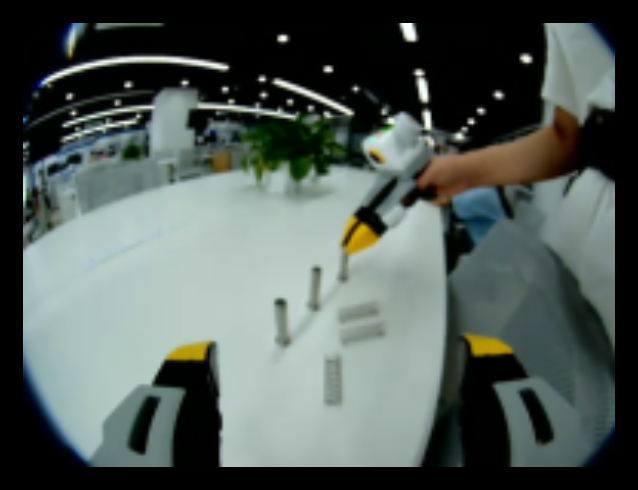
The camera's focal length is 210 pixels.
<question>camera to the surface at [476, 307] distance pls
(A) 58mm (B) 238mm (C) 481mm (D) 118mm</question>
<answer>B</answer>
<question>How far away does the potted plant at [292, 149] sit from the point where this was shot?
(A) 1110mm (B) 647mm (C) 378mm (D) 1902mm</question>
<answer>B</answer>
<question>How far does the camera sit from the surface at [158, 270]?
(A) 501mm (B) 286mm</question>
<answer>B</answer>
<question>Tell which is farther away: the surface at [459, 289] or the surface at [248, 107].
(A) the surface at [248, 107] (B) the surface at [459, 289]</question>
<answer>A</answer>
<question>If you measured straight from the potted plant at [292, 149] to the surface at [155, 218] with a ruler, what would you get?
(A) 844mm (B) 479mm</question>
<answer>B</answer>
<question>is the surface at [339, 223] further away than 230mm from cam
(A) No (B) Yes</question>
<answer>B</answer>
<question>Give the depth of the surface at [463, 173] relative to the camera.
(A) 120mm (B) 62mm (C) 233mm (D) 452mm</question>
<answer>C</answer>
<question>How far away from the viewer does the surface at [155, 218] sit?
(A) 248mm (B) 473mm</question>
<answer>B</answer>
